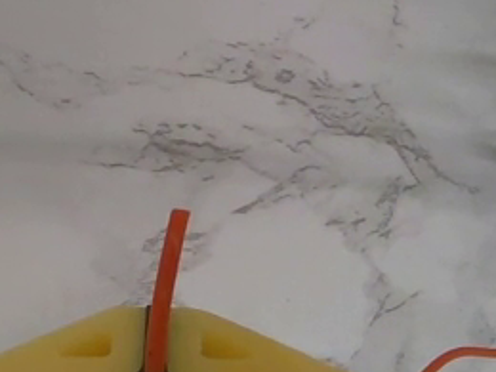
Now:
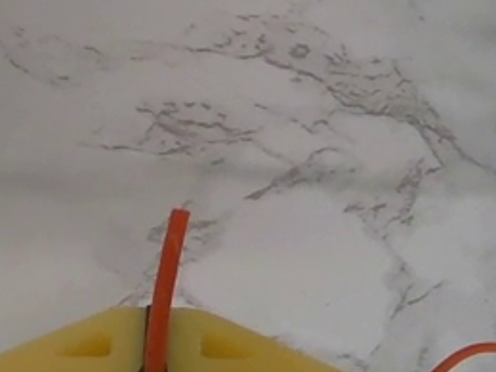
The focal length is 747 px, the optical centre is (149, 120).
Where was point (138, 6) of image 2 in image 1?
[135, 35]
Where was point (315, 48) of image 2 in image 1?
[299, 73]
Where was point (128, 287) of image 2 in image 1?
[125, 293]
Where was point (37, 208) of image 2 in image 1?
[40, 221]
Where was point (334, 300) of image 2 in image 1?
[316, 308]
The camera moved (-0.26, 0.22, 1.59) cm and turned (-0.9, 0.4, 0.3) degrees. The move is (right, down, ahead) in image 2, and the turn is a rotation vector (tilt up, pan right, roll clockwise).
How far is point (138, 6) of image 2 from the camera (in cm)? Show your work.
Match in image 1: (135, 35)
Lens distortion: small
With the camera's turn undone = (135, 35) rotated by (0.9, -0.4, -0.3) degrees = (129, 23)
Shift in y = 23 - 6 = 17 px
Pixels from centre = 23 - 120 = -97 px
Depth = (focal length * move down - pixels from centre * move ahead) / shift = (747 * 0.22 - (-97) * 1.59) / 17 = (164.34 - (-154.23)) / 17 = 318.57 / 17 = 18.7 cm
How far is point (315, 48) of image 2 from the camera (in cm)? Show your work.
Match in image 1: (299, 73)
Lens distortion: small
With the camera's turn undone = (299, 73) rotated by (0.9, -0.4, -0.3) degrees = (293, 61)
Shift in x = 293 - 315 = -22 px
Pixels from centre = 293 - 149 = 144 px
Depth = (focal length * move right - pixels from centre * move ahead) / shift = (747 * (-0.26) - 144 * 1.59) / (-22) = (-194.22 - 228.96) / (-22) = -423.18 / (-22) = 19.2 cm
